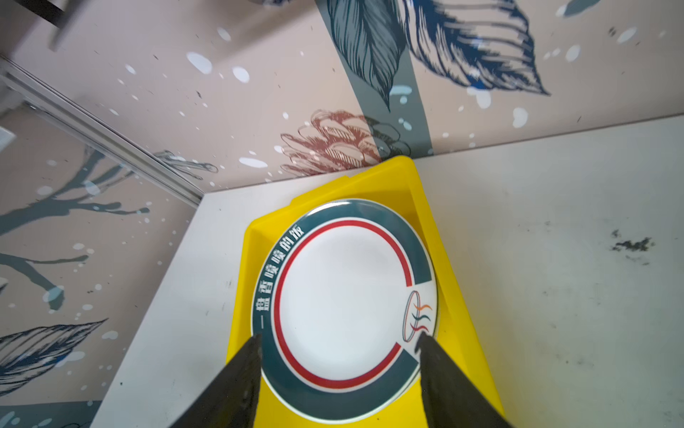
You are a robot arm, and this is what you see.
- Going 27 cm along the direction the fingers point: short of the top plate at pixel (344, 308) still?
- No
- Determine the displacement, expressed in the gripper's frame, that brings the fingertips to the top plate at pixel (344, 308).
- 0.6 cm right, 11.4 cm down, 12.3 cm forward
